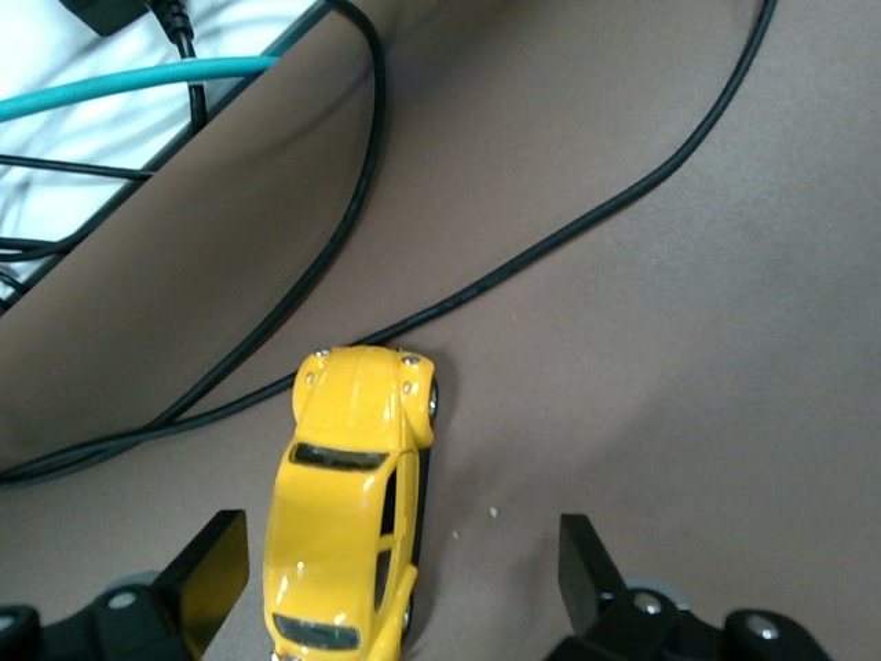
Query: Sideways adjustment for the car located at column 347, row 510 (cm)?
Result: 1.7 centimetres left
